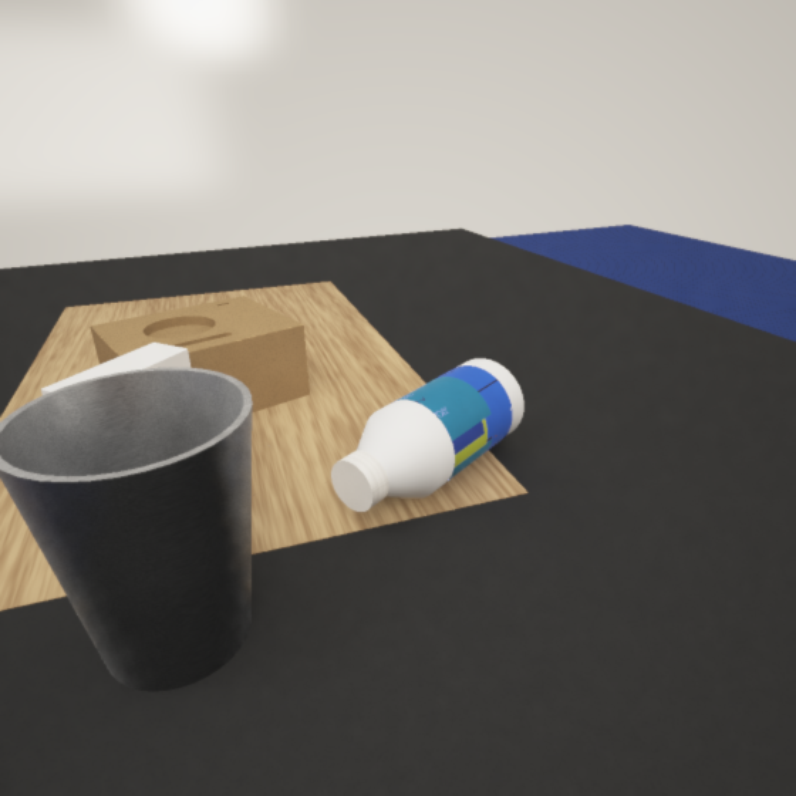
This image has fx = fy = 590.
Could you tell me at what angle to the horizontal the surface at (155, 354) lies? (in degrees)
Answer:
1 degree
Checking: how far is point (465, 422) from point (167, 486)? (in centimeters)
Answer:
19 cm
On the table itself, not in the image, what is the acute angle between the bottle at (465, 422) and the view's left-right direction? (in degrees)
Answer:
51 degrees
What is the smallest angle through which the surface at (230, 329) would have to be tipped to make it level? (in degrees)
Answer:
2 degrees
